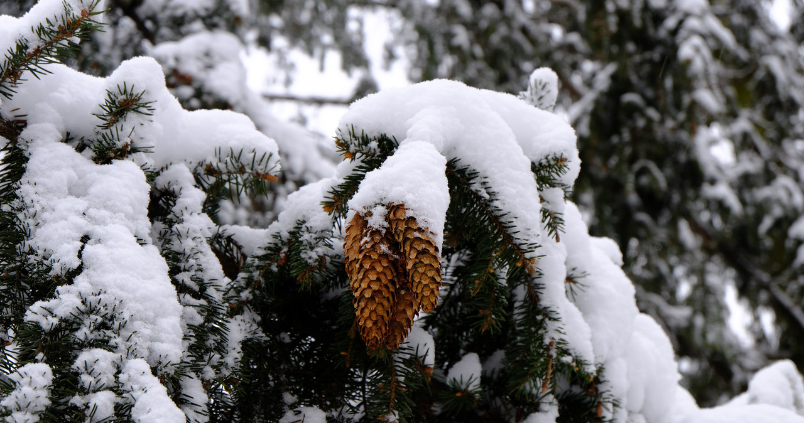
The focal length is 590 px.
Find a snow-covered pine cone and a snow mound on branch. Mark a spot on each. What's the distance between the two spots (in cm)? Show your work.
Snow-covered pine cone: at (372, 280), depth ≈ 44.2 cm
Snow mound on branch: at (487, 154), depth ≈ 56.0 cm
Offset in the image plane ≈ 14.8 cm
Depth offset = 56.0 − 44.2 = 11.8 cm
Distance = √(offset in the image plane² + depth offset²) = √(14.8² + 11.8²) = 18.9 cm
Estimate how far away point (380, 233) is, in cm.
46.0
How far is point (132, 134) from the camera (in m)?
0.544
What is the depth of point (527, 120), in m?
0.632
